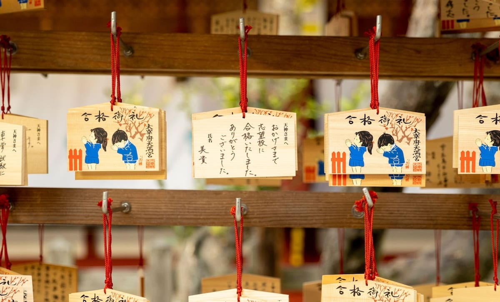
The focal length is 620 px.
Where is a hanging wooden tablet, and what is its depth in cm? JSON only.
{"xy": [244, 144], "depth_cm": 86.4}
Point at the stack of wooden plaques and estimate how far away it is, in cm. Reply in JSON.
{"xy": [116, 142], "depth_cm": 87.6}
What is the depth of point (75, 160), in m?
0.878
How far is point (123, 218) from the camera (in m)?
0.997
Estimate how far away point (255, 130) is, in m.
0.864
